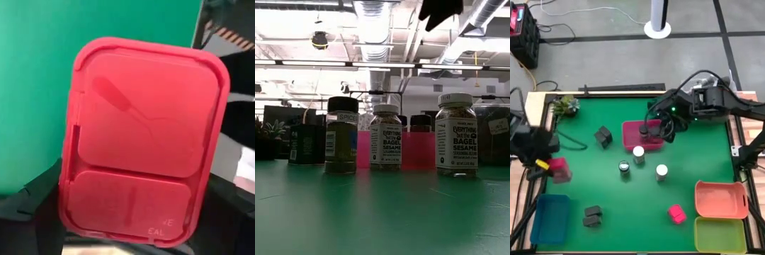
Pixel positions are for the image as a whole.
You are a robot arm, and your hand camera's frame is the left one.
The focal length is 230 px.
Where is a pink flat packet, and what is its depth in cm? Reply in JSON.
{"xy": [143, 138], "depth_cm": 7.1}
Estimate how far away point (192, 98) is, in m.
0.069
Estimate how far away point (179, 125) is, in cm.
7.1
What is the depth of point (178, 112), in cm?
7.0
